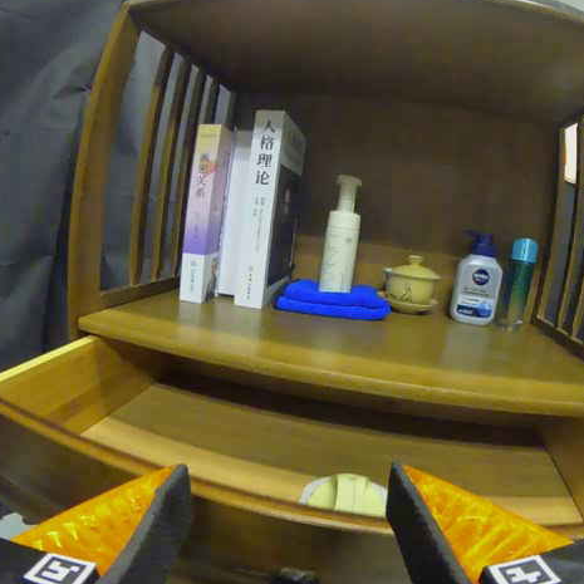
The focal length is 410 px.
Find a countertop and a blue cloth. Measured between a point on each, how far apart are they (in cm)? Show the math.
Countertop: at (367, 352), depth ~ 36.7 cm
Blue cloth: at (332, 299), depth ~ 48.9 cm
Gap across the image ~ 6.3 cm
Depth gap = 48.9 - 36.7 = 12.2 cm
Total distance = sqrt(gap across the image**2 + depth gap**2) = sqrt(6.3**2 + 12.2**2) = 13.7 cm
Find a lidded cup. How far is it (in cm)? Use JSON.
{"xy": [411, 284], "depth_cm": 53.1}
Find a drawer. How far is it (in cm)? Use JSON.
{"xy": [53, 476], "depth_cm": 17.3}
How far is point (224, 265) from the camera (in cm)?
51.2
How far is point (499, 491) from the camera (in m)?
0.319
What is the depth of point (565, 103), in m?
0.407
